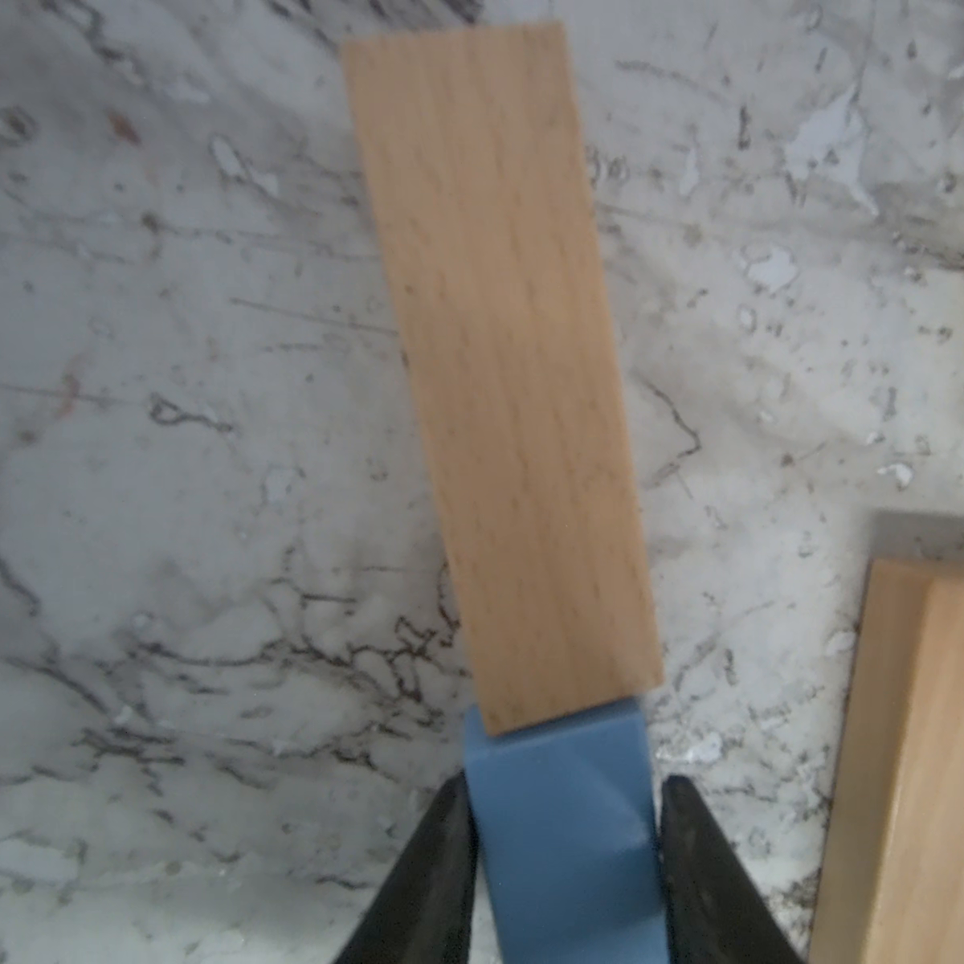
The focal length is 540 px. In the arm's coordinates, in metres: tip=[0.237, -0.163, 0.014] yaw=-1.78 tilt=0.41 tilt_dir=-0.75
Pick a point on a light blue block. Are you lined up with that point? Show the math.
Light blue block: at (553, 876)
Where the gripper would land: (556, 797)
Error right in the image ~ -0.003 m
Error up in the image ~ -0.004 m
Image right, in the arm's axes = (cos(yaw), sin(yaw)) = (cos(-1.78), sin(-1.78)) = (-0.208, -0.978)
Image up, in the arm's axes = (-sin(yaw), cos(yaw)) = (0.978, -0.208)
Move = error right * image right + error up * image up = -0.003 * (-0.208, -0.978) + (-0.004) * (0.978, -0.208) = (-0.003, 0.004) m
Target = tip + move = (0.237, -0.163) + (-0.003, 0.004) = (0.234, -0.159) m
Length of the move = sqrt((-0.003)**2 + 0.004**2) = 0.005 m
Lined up (within 0.02 m)? 0.005 < 0.02, so yes
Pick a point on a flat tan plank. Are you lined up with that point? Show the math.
Flat tan plank: at (503, 376)
Where the gripper would land: (556, 797)
Error right in the image ~ -0.009 m
Error up in the image ~ 0.068 m
Image right, in the arm's axes = (cos(yaw), sin(yaw)) = (cos(-1.78), sin(-1.78)) = (-0.208, -0.978)
Image up, in the arm's axes = (-sin(yaw), cos(yaw)) = (0.978, -0.208)
Move = error right * image right + error up * image up = -0.009 * (-0.208, -0.978) + 0.068 * (0.978, -0.208) = (0.068, -0.005) m
Target = tip + move = (0.237, -0.163) + (0.068, -0.005) = (0.305, -0.168) m
Length of the move = sqrt(0.068**2 + (-0.005)**2) = 0.068 m
Lined up (within 0.02 m)? 0.068 >= 0.02, so no
